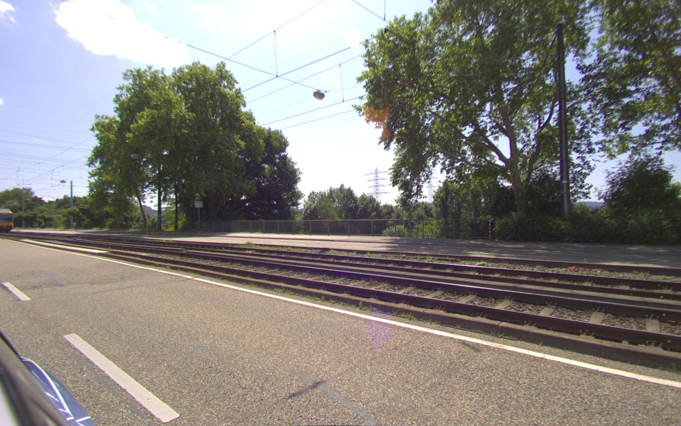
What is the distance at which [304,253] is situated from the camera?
15.8 meters

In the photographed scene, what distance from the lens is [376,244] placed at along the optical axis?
21103 mm

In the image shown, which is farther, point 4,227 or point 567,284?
point 4,227

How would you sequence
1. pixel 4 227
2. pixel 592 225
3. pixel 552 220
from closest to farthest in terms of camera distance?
pixel 592 225, pixel 552 220, pixel 4 227

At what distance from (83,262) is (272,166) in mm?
42512

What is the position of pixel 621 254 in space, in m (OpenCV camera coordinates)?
(11.00, 1.57, 13.58)

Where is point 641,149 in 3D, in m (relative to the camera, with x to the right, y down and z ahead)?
(19.06, -3.78, 22.05)

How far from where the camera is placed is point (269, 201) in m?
50.6

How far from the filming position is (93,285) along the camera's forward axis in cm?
842

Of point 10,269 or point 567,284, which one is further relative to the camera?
point 10,269

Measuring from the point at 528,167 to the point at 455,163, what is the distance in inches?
276

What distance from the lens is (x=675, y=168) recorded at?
706 inches

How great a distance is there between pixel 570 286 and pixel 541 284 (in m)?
1.38

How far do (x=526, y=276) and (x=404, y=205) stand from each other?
725 inches

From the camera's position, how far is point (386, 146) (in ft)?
73.7

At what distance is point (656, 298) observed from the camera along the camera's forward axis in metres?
6.41

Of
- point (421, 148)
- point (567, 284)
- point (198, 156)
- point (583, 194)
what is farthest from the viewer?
point (198, 156)

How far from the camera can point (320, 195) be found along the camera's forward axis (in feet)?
261

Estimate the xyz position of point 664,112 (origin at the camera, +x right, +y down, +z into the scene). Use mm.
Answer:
(16460, -4812, 17668)

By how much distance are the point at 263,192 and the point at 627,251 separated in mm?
41887

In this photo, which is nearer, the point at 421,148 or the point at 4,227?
the point at 421,148

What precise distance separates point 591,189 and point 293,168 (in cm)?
3741

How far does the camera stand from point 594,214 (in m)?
18.3
